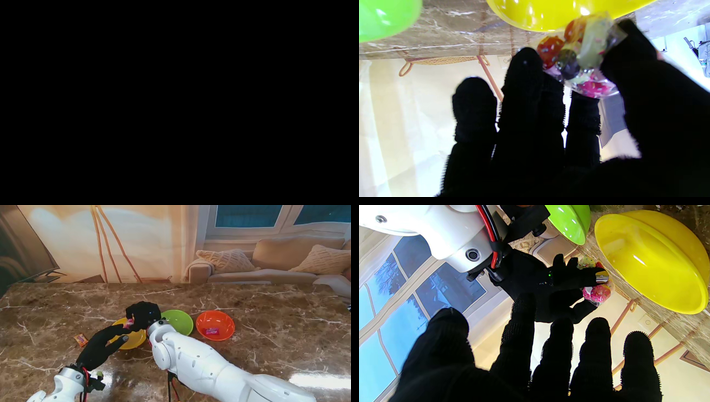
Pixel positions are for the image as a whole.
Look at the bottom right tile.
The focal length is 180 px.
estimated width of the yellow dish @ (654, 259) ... 12.1 cm
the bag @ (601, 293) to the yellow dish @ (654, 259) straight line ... 9.7 cm
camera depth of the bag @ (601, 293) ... 20.0 cm
